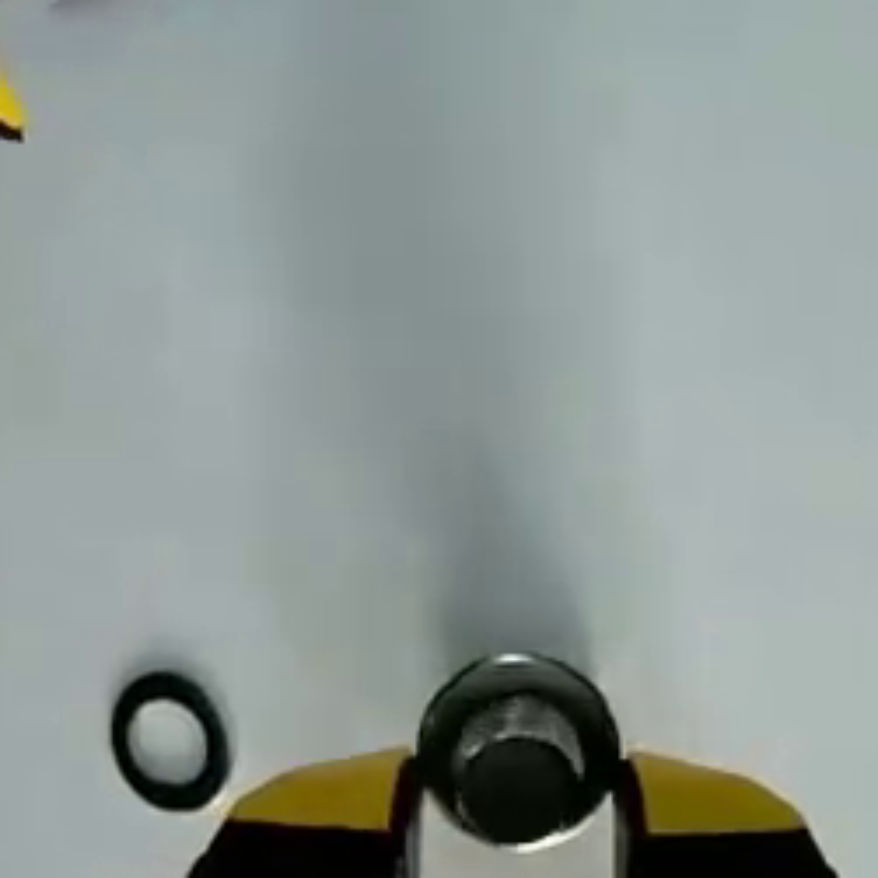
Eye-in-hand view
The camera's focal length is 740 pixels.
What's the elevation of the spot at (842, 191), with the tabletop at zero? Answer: 0.000 m.
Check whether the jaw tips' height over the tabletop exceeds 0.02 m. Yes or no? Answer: Yes.
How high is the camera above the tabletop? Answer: 0.170 m.
